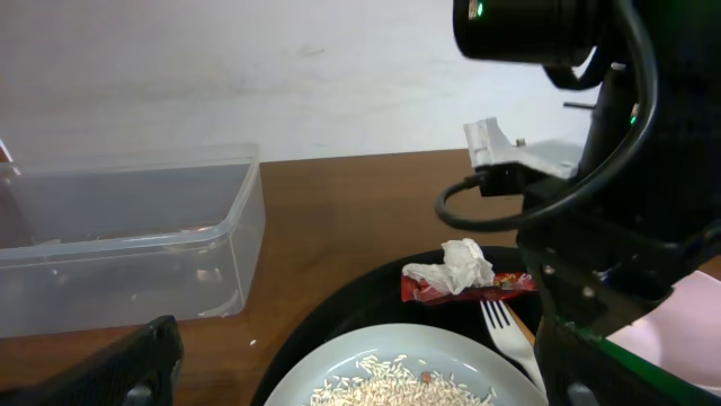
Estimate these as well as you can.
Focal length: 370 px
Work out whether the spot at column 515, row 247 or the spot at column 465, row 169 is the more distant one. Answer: Probably the spot at column 465, row 169.
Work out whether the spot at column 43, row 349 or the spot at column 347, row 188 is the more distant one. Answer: Probably the spot at column 347, row 188.
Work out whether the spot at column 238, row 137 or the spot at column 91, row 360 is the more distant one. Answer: Probably the spot at column 238, row 137.
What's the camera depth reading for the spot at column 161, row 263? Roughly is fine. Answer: Looks like 0.28 m.
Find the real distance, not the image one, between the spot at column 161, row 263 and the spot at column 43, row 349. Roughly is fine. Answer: 0.14 m or so.
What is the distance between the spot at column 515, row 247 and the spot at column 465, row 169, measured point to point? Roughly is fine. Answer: Looks like 0.23 m.
